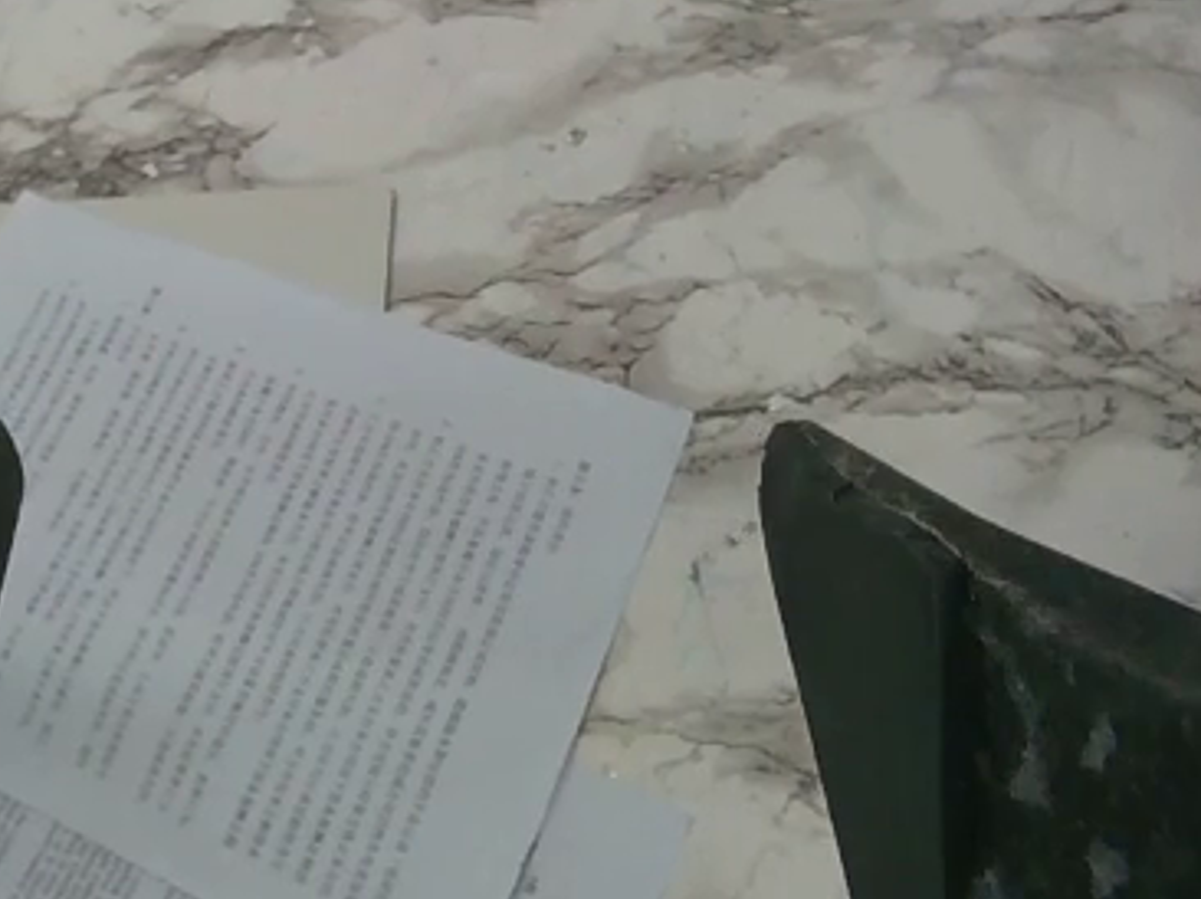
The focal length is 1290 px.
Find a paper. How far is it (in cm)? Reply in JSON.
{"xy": [329, 549], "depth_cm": 45.7}
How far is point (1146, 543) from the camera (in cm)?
39.3
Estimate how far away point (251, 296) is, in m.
0.507
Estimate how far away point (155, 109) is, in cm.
57.0
